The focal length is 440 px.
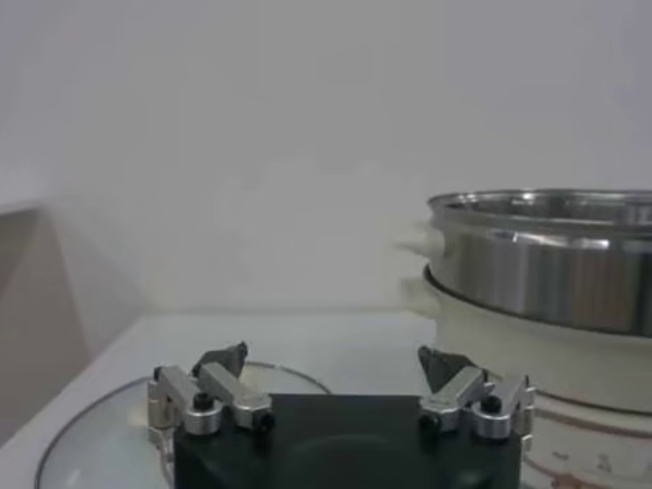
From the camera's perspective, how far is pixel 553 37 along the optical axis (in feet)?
2.218

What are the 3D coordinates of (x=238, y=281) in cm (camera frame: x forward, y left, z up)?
(75.2, 15.2, -6.3)

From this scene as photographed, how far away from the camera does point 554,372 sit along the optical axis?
1.025 feet

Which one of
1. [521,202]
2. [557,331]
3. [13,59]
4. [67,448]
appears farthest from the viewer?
[13,59]

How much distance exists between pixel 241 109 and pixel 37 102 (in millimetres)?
335

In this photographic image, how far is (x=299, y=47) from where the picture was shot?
0.684 m

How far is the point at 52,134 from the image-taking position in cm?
71.3

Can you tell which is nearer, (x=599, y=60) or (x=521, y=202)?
(x=521, y=202)

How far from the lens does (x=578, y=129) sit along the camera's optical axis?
69.0 cm

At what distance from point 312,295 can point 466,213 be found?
17.33 inches

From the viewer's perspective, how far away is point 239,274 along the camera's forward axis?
2.460 feet

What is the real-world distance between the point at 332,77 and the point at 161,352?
0.489 metres

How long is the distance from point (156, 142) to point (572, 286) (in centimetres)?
64.0

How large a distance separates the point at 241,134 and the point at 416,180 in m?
0.293

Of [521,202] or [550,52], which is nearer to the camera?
[521,202]

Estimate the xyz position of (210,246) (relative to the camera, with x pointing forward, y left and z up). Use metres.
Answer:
(0.742, 0.197, -0.004)

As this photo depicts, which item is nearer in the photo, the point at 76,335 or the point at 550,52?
the point at 550,52

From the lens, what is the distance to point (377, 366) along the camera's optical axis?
569 millimetres

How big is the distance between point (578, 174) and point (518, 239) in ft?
1.573

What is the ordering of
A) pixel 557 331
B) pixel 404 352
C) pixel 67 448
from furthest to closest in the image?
1. pixel 404 352
2. pixel 67 448
3. pixel 557 331

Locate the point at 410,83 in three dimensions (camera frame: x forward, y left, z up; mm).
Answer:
(692, -133, 252)

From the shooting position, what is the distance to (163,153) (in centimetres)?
71.5

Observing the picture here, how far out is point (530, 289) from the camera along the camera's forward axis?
0.311 metres
